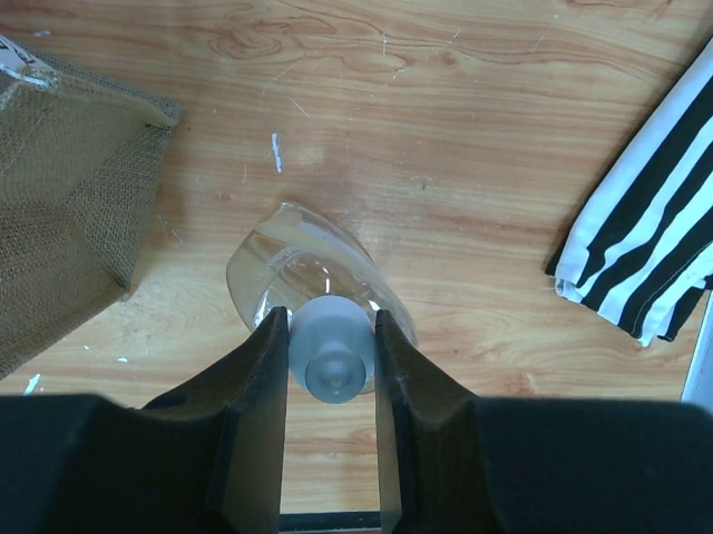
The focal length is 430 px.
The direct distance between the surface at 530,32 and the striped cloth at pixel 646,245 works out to 7 inches.
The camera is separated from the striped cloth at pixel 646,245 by 13 inches.
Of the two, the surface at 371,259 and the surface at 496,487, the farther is the surface at 371,259.
